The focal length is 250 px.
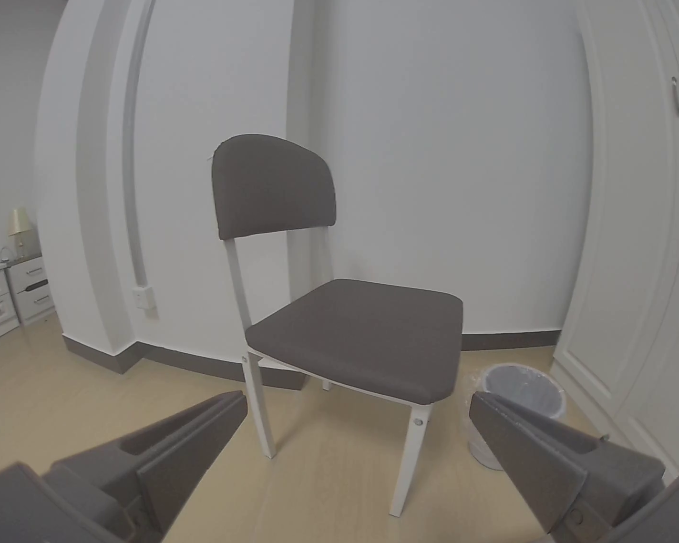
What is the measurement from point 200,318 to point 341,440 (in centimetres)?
64.5

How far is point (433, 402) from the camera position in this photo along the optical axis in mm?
285

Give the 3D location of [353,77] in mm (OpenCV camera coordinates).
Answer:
(43, -741, 791)

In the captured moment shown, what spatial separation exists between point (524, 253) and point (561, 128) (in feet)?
1.924

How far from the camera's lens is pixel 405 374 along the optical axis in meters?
0.313

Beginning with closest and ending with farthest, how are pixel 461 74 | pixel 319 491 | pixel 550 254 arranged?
pixel 319 491
pixel 461 74
pixel 550 254

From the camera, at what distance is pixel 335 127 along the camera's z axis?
33.78 inches

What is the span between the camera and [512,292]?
0.947 meters

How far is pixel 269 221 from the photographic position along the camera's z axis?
475mm

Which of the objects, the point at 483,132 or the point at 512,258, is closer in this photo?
the point at 483,132

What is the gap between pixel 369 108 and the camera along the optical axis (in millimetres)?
821

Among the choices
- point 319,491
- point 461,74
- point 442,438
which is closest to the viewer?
point 319,491

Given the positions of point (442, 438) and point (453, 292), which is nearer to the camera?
point (442, 438)

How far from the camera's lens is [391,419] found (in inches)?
28.30

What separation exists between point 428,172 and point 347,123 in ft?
1.183

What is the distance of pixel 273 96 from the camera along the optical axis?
59.9 cm

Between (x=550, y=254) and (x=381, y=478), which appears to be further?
(x=550, y=254)

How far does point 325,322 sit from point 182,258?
63.1cm

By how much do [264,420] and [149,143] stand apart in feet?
3.111

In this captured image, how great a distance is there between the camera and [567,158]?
744 mm

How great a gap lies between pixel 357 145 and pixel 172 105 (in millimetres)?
671

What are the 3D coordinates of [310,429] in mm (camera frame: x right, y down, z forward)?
(-98, 494, 688)

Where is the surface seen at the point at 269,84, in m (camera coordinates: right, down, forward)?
(-0.206, -0.531, 0.589)
